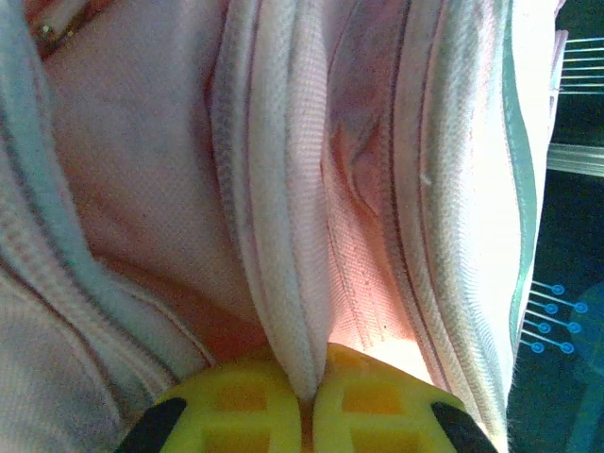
Prompt: For this image, determine the depth of the spot at (118, 149). Give it in centimetres.
Response: 7cm

Prompt: Estimate how far from the lens the spot at (242, 62) is. Give it in centimetres.
Response: 6cm

Prompt: How much distance separates the camera from the spot at (192, 308) (centimetres)?
Response: 8cm

Prompt: How far is the spot at (214, 351) from the spot at (118, 149) (centimetres)?
Response: 5cm

Prompt: Please determine how far apart the spot at (192, 308) and the spot at (242, 62) are. Give it in centimetres.
Response: 5cm

